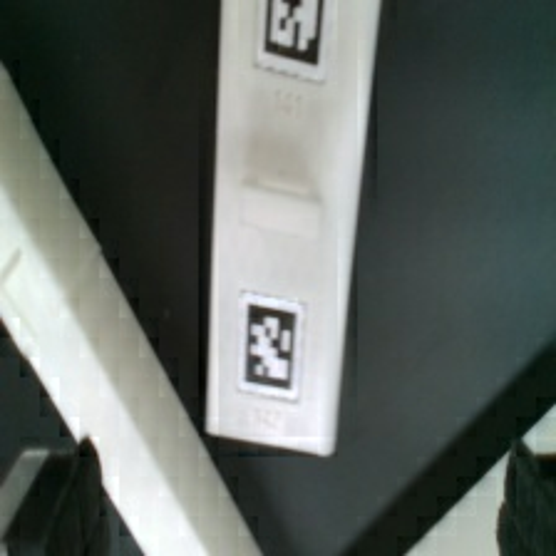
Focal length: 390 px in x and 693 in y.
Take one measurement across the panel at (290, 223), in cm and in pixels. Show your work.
Actual size ≈ 5.4 cm
Edge pixels: (214, 218), (355, 228)
Apparent size = √((355 - 214)² + (228 - 218)²) = 141 px
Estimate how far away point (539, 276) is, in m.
0.17
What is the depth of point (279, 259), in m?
0.15
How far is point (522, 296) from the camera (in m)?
0.17
